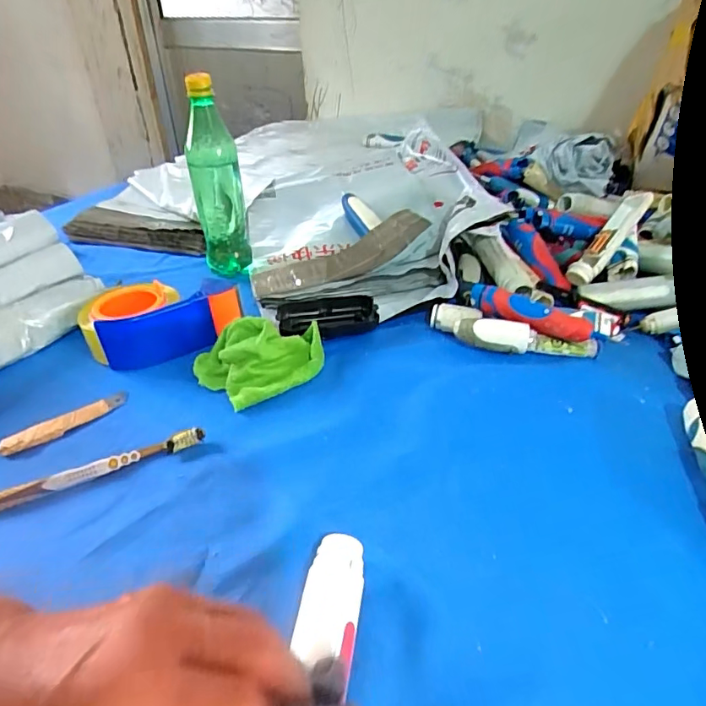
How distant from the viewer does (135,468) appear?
1.395ft

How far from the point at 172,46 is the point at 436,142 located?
57.72 inches

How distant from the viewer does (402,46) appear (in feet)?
3.930

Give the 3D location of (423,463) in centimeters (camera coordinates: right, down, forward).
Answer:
(5.8, 9.1, 41.7)

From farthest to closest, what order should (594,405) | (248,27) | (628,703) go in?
(248,27), (594,405), (628,703)

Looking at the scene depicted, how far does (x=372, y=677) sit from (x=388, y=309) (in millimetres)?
397

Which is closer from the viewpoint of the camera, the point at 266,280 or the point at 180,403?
the point at 180,403

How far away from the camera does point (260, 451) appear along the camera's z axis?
429 mm

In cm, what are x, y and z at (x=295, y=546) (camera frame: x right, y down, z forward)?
(-4.0, 13.7, 35.8)

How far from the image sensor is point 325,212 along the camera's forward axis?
0.789 metres

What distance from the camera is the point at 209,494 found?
40.3 centimetres

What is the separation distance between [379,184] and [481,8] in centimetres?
55.1

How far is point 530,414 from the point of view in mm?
455

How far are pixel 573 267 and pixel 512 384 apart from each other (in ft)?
0.677

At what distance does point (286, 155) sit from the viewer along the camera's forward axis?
1144 millimetres

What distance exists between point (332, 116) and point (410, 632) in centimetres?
133.2

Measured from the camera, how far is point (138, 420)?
0.478m

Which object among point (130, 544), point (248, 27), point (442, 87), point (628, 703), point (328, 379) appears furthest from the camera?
point (248, 27)

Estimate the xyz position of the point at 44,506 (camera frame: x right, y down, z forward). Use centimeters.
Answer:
(-24.2, 12.0, 39.7)

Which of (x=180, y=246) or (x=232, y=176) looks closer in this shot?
(x=232, y=176)

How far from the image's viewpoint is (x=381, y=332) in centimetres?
57.8

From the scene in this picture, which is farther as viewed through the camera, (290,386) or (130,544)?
(290,386)

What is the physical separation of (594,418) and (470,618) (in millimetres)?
223
